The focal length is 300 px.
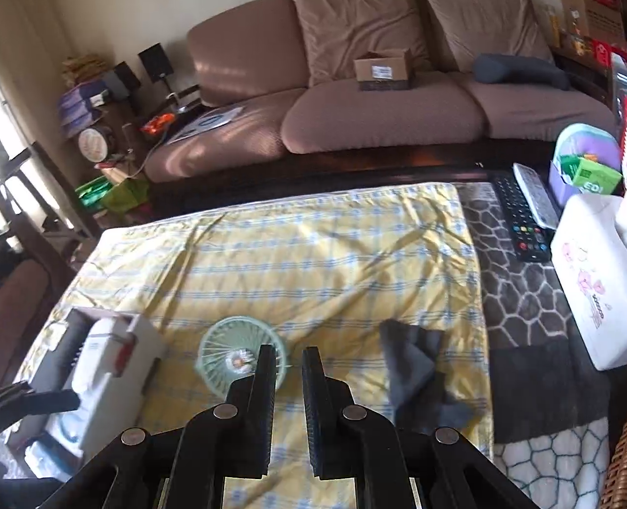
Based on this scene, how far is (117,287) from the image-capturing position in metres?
0.45

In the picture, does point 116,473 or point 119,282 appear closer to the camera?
point 116,473

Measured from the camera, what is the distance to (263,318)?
0.33 metres

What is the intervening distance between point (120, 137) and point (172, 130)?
611mm

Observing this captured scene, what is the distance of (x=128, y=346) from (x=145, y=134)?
3.678 feet

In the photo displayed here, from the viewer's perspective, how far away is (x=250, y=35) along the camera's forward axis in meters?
1.15

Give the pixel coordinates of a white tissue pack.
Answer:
(612, 313)

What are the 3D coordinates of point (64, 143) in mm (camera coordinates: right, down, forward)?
(-1549, -756, 1326)

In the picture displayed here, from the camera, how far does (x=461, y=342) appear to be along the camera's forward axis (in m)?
0.25

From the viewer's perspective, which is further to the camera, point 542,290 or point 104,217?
point 104,217

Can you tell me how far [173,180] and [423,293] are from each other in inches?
41.49

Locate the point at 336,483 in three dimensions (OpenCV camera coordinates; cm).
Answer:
(2.3, 18.1, 18.8)

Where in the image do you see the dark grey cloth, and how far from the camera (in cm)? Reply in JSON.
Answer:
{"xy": [416, 371], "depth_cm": 23.4}

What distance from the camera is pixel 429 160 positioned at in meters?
0.86

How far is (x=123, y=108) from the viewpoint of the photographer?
1418 mm

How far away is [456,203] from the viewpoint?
0.38m

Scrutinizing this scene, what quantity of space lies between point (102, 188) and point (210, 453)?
181.8 centimetres

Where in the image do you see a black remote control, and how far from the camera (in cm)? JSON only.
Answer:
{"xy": [519, 225], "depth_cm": 31.6}

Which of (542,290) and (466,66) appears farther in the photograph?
(466,66)

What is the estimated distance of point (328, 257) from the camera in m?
0.38

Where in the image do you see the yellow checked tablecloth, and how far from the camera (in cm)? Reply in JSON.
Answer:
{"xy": [318, 269], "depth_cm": 36.9}
